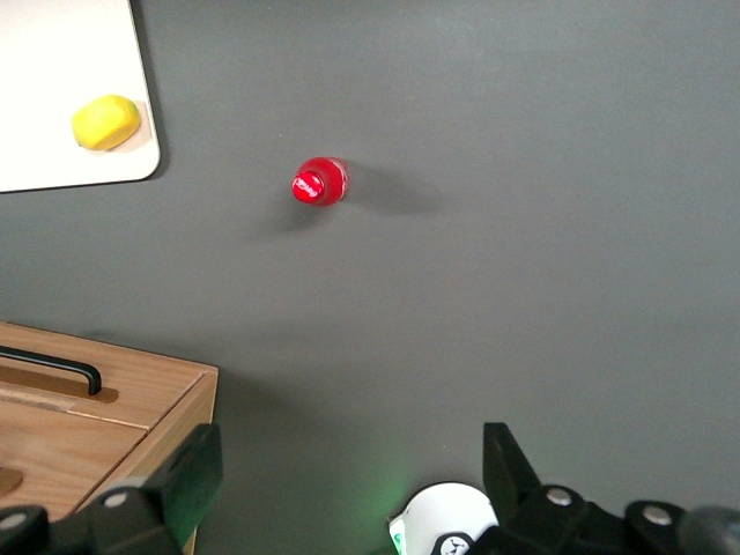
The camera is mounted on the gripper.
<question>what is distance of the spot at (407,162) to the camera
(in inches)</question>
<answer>approximately 21.9 inches</answer>
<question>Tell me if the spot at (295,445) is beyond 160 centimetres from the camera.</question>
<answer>no</answer>
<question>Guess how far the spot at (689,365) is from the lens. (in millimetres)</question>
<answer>approximately 609 millimetres</answer>
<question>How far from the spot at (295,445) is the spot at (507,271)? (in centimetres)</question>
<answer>approximately 39.6 centimetres</answer>
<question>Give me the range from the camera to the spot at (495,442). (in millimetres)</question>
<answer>approximately 122 millimetres</answer>
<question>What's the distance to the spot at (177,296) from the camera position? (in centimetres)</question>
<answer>approximately 60.4 centimetres</answer>
